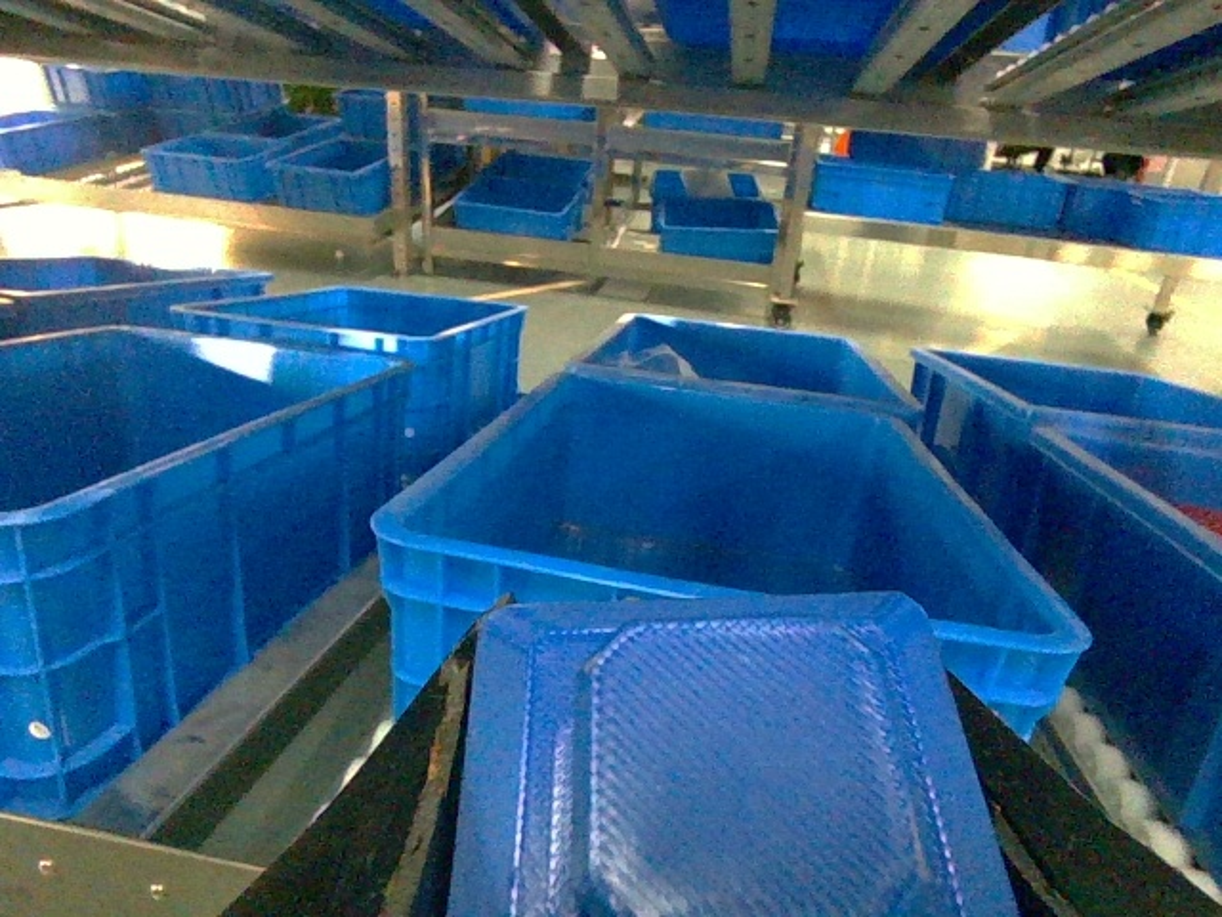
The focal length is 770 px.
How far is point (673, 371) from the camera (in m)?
0.947
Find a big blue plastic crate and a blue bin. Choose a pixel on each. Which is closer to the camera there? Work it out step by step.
Big blue plastic crate: at (621, 715), depth ≈ 6.5 cm
Blue bin: at (566, 520), depth ≈ 78.2 cm
Compare the depths: 6.5 < 78.2
Closer: big blue plastic crate
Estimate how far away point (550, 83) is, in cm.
103.6
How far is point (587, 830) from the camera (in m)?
0.061
